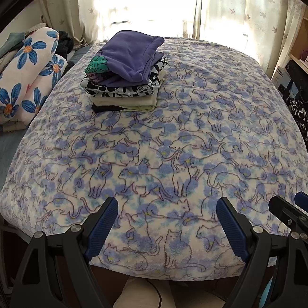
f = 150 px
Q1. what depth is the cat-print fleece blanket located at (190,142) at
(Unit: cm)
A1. ~47.2 centimetres

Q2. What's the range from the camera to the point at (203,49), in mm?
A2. ~835 millimetres

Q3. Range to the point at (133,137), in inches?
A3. ~19.3 inches

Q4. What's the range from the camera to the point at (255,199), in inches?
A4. ~13.9 inches

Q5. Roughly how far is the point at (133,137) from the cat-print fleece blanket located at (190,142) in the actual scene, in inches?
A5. ~7.6 inches

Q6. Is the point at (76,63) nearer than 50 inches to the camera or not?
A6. yes

